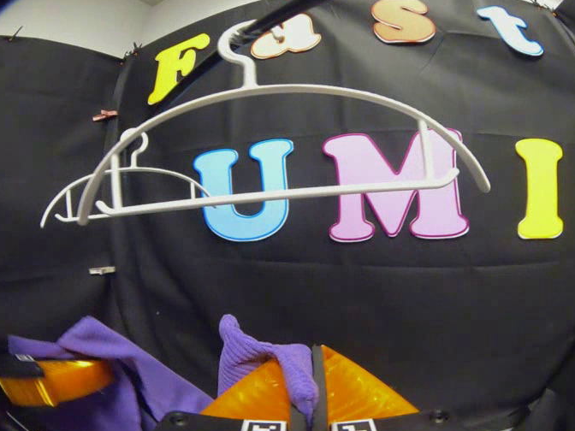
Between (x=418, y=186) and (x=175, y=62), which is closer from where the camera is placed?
(x=418, y=186)

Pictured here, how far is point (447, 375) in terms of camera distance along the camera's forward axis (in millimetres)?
566

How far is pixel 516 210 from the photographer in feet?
1.68

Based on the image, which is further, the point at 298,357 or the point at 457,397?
the point at 457,397

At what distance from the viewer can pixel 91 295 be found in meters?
0.85

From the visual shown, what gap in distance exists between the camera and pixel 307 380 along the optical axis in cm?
9.3

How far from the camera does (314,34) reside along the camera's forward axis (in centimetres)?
65.9

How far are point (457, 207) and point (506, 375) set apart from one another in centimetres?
66.1

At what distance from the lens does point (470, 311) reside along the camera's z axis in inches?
21.68

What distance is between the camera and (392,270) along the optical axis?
616 millimetres

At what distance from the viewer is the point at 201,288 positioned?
0.81 meters

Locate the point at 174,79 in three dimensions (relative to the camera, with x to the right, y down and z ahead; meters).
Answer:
(-0.415, -0.550, 0.811)

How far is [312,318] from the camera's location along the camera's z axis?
2.268 feet

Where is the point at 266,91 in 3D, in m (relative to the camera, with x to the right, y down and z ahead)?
(-0.018, -0.109, 0.193)

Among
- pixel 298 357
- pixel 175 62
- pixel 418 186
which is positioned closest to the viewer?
pixel 298 357

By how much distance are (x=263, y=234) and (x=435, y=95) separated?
62.2cm

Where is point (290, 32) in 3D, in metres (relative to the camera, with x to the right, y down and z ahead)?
(-0.005, -0.656, 0.680)

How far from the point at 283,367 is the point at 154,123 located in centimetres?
22.4

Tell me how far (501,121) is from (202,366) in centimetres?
133.1

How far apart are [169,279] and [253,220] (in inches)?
15.92

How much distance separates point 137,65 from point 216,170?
2.383 feet

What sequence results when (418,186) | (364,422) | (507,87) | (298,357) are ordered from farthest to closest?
(507,87)
(418,186)
(298,357)
(364,422)

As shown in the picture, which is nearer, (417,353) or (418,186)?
(418,186)
